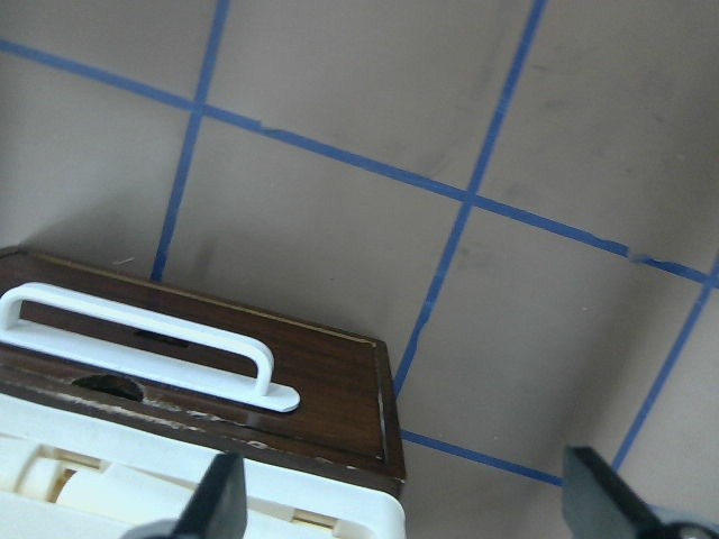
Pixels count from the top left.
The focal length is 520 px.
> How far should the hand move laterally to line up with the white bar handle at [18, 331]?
223 millimeters to the left
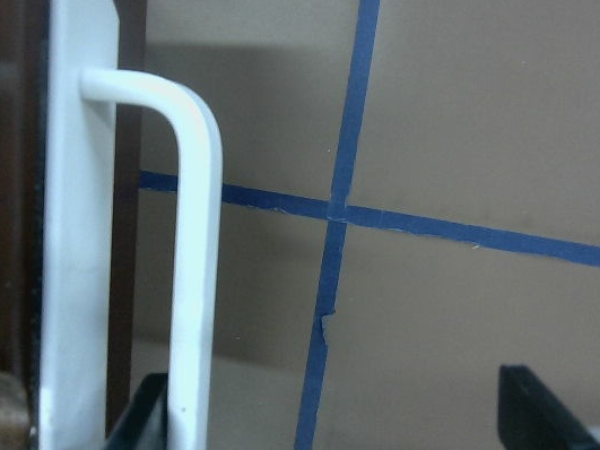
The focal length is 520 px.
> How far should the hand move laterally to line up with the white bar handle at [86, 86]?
63 millimeters to the left
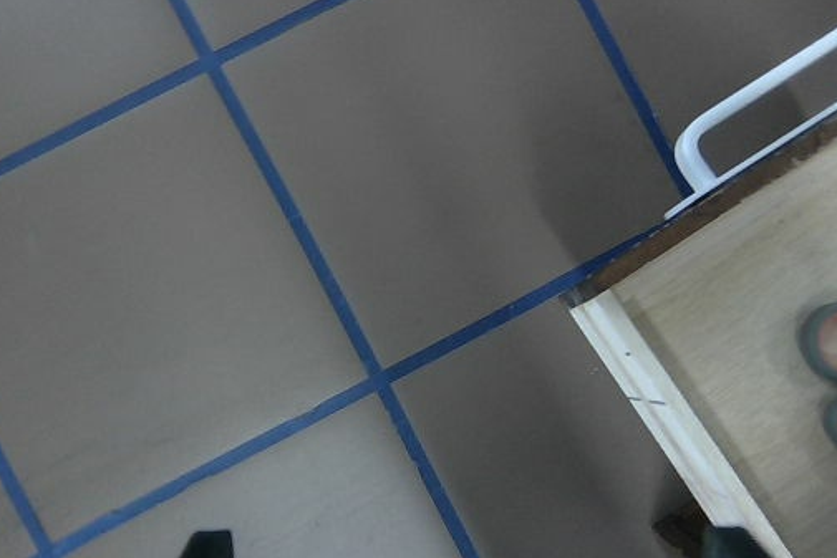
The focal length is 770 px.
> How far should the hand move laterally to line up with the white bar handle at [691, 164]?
127 millimeters to the right
